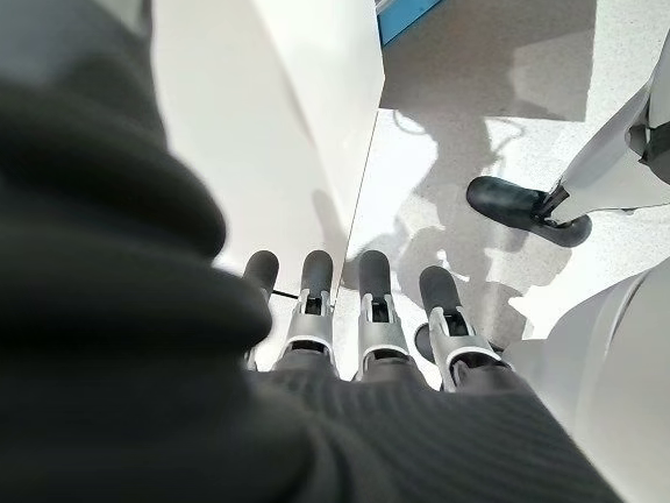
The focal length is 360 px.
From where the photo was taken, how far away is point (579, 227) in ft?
1.82

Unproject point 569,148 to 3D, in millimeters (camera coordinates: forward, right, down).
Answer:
(631, 388, -173)

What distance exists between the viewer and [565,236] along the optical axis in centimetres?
55.7

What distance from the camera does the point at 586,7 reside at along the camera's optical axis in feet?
2.30

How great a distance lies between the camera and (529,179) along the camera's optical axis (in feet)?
2.06

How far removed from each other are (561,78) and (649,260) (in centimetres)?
33.8

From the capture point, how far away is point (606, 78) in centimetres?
65.6

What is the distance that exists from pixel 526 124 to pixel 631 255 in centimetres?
26.2

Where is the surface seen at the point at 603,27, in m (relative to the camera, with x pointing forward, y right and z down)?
(0.686, 0.485, -0.409)

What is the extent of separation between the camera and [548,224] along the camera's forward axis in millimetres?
552

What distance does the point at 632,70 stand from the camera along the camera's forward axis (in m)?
0.66

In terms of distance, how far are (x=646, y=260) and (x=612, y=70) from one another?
341 millimetres

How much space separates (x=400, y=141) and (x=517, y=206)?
9.00 inches

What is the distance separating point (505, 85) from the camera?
0.67m

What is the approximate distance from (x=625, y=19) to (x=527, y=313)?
0.58 meters

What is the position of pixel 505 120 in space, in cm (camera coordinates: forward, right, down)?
(65.6, 29.8, -23.2)

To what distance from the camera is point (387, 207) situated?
0.64 m

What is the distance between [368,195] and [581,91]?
1.325ft
